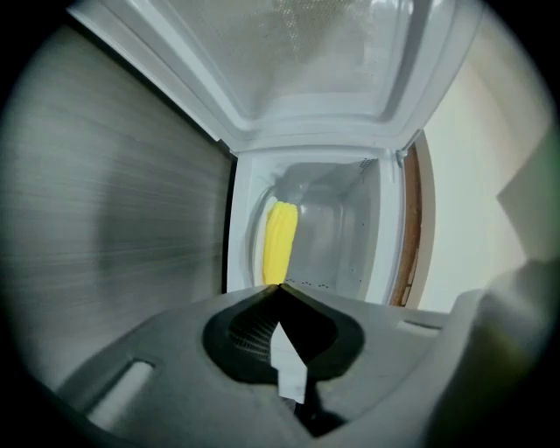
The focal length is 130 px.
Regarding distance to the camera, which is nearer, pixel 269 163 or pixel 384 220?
pixel 384 220

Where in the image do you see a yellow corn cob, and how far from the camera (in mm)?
[280,240], 215 mm

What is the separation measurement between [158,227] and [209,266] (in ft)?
0.307

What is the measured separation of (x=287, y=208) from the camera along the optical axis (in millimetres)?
216

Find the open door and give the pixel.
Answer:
(297, 61)

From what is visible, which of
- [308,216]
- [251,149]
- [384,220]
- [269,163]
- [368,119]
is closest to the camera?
[368,119]

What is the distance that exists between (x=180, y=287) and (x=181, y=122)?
19.0 cm

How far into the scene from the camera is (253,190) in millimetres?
191

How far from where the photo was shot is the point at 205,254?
0.545ft

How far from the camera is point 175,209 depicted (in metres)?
0.120

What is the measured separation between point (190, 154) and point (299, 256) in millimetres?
412

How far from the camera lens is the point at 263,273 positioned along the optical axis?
21.7 cm

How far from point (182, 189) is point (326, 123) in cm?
17.3

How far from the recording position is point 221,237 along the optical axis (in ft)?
0.645

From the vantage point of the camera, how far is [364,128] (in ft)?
0.351

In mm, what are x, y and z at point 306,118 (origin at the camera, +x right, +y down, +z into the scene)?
(28, -108, 115)

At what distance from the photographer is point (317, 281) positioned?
42.6cm

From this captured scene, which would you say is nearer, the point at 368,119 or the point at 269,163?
the point at 368,119

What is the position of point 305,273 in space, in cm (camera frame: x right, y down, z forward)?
(9.0, 17.7, 43.8)
